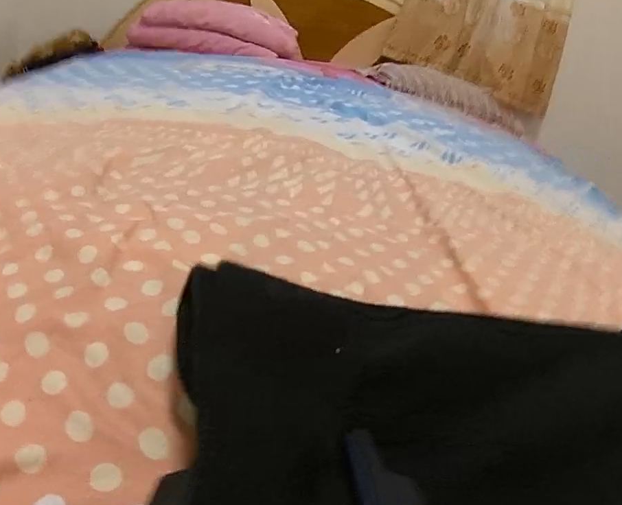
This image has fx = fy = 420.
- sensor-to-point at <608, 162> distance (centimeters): 182.2
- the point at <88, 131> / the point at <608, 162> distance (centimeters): 235.7
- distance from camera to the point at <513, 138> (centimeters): 120.2
